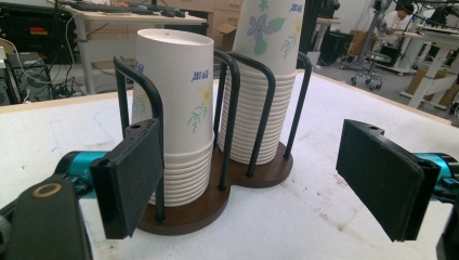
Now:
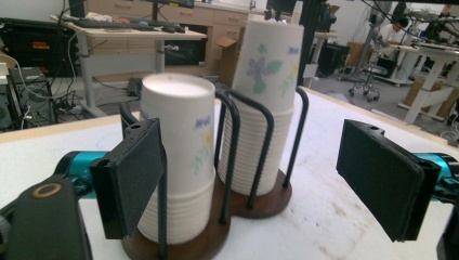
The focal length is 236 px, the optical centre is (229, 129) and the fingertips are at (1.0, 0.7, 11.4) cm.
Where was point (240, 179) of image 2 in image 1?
[240, 147]
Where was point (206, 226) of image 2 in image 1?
[204, 191]
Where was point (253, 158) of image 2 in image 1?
[253, 125]
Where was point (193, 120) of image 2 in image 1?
[190, 72]
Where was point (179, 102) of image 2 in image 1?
[176, 50]
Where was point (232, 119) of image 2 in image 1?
[231, 79]
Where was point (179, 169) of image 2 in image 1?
[176, 126]
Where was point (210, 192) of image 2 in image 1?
[209, 155]
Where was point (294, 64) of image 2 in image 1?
[297, 23]
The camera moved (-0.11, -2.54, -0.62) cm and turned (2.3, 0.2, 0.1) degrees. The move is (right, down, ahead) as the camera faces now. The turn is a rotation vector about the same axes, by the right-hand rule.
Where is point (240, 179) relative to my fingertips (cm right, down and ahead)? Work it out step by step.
Same point in image 1: (240, 147)
Lens distortion: small
Without the rotation = (240, 147) rotated by (-2.3, -0.2, -0.1) degrees = (239, 157)
Shift in y = 157 - 179 = -22 px
Pixels from centre = 157 - 129 = 28 px
Depth = (focal length * move down - pixels from centre * move ahead) / shift = (236 * (-2.54) - 28 * (-0.62)) / (-22) = (-599.44 - (-17.36)) / (-22) = -582.08 / (-22) = 26.5 cm
Right of the camera = (x - centre x) * depth / focal length = (240 - 229) * 26.5 / 236 = 1.2 cm
Down from the camera = (y - centre y) * depth / focal length = (179 - 129) * 26.5 / 236 = 5.6 cm
From the fingertips = (right, down, depth) - fingertips = (1.2, 5.6, 26.5) - (1.0, 0.7, 11.4) = (0.2, 4.9, 15.1) cm
Between the fingers? no
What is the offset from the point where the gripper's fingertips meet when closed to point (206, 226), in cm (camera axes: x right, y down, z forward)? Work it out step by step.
Same point in image 1: (204, 191)
Lens distortion: small
Without the rotation = (204, 191) rotated by (-2.3, -0.2, -0.1) degrees = (203, 201)
Shift in y = 201 - 226 = -25 px
Pixels from centre = 201 - 129 = 72 px
Depth = (focal length * move down - pixels from centre * move ahead) / shift = (236 * (-2.54) - 72 * (-0.62)) / (-25) = (-599.44 - (-44.64)) / (-25) = -554.8 / (-25) = 22.2 cm
Right of the camera = (x - centre x) * depth / focal length = (206 - 229) * 22.2 / 236 = -2.2 cm
Down from the camera = (y - centre y) * depth / focal length = (226 - 129) * 22.2 / 236 = 9.1 cm
From the fingertips = (right, down, depth) - fingertips = (-2.2, 9.1, 22.2) - (1.0, 0.7, 11.4) = (-3.2, 8.4, 10.8) cm
Between the fingers? no
